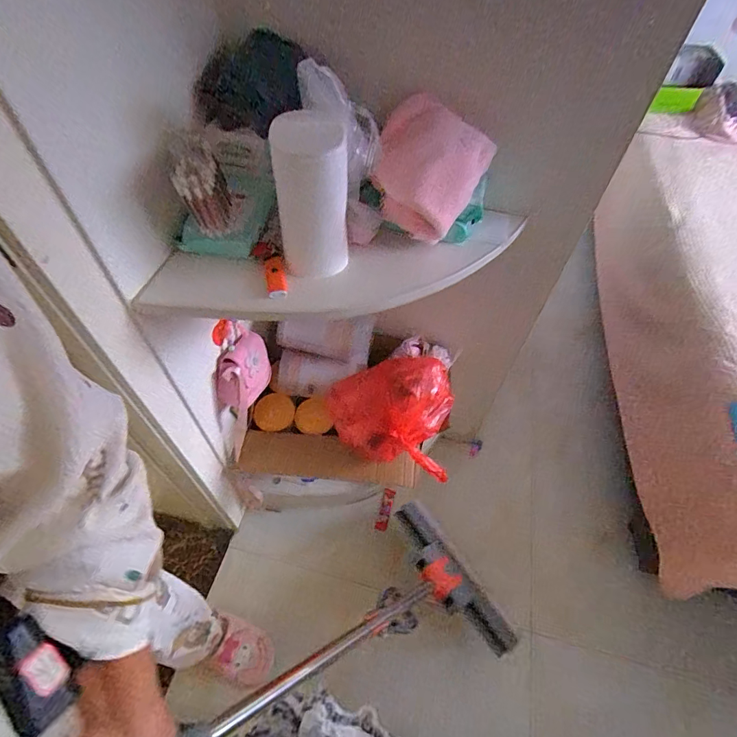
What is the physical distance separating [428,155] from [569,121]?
0.167m

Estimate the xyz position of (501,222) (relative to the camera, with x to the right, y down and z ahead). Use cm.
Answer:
(21.3, -23.4, 65.9)

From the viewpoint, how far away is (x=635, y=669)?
97.3 cm

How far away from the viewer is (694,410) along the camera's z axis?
3.398ft

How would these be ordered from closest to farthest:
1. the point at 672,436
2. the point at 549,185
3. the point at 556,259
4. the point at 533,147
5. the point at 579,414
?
the point at 533,147 < the point at 549,185 < the point at 556,259 < the point at 672,436 < the point at 579,414

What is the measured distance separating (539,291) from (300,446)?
64.5cm

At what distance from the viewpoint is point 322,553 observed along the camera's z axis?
1.153 meters

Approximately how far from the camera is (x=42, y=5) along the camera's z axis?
0.472 m

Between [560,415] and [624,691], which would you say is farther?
[560,415]

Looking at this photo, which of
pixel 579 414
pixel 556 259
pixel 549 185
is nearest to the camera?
pixel 549 185

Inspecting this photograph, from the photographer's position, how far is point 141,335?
575 mm

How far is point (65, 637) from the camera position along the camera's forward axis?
28.7 centimetres

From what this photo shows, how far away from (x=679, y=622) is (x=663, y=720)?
21.0cm

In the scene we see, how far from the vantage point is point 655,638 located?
99.4 cm

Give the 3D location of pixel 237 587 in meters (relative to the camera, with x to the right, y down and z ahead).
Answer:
(-0.343, 0.573, 1.084)

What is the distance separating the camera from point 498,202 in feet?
2.296

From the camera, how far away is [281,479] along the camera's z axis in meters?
1.114

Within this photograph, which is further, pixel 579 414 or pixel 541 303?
pixel 579 414

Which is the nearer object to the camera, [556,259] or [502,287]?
[556,259]

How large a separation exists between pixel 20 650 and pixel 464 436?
4.077 ft

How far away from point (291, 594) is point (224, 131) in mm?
1059

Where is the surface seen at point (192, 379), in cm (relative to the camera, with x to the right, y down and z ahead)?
(-31.4, 1.9, 73.4)

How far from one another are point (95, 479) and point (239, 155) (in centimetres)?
48.8
